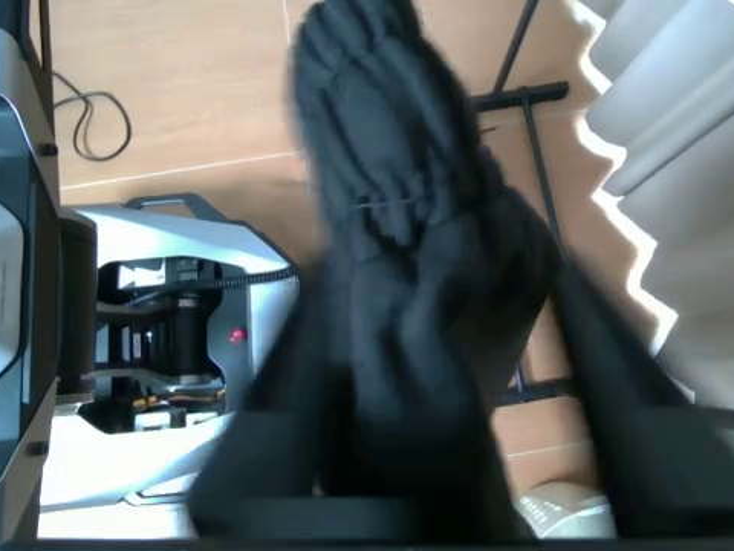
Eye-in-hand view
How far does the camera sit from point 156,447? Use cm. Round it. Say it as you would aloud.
Ninety-eight centimetres.
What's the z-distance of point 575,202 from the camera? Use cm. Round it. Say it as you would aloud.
One hundred twenty-five centimetres.
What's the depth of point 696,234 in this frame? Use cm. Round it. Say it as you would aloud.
Ninety-seven centimetres.
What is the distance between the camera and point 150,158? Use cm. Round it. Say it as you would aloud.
One hundred thirty-two centimetres.
